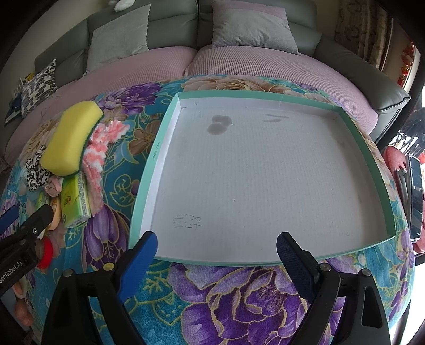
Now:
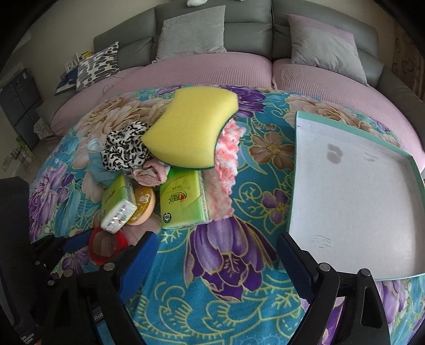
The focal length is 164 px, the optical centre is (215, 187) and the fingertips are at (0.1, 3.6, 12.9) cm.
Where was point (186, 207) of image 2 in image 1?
[71, 207]
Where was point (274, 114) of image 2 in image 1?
[163, 103]
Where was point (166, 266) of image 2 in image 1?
[72, 259]
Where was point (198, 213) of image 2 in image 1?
[77, 210]
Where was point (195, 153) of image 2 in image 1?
[61, 163]
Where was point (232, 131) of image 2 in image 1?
[100, 135]
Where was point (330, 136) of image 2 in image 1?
[220, 107]
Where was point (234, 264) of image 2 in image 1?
[110, 251]
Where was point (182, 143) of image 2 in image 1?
[56, 158]
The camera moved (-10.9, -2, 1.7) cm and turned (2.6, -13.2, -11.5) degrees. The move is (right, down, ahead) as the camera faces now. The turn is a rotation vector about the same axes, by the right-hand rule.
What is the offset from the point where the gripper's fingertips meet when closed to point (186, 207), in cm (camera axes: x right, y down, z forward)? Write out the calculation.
Same point in image 1: (71, 207)
Lens distortion: too large to triangulate
Estimated depth ≈ 15.5 cm
Right of the camera = (x - centre x) · depth / focal length = (186 - 215) · 15.5 / 164 = -2.7 cm
Down from the camera = (y - centre y) · depth / focal length = (207 - 187) · 15.5 / 164 = 1.9 cm
Offset = (right, down, depth) - fingertips = (-2.7, 1.9, 15.5) - (0.1, 3.6, 12.9) = (-2.8, -1.7, 2.6) cm
If I closed now, would that point be between the fingertips? no
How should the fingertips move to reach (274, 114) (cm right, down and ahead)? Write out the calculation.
Same point in image 1: (163, 103)
Lens distortion: too large to triangulate
Estimated depth ≈ 26.5 cm
Right of the camera ≈ 10.8 cm
Down from the camera ≈ -13.4 cm
Offset = (right, down, depth) - fingertips = (10.8, -13.4, 26.5) - (0.1, 3.6, 12.9) = (10.7, -17.0, 13.6) cm
If I closed now, would that point be between the fingertips? no
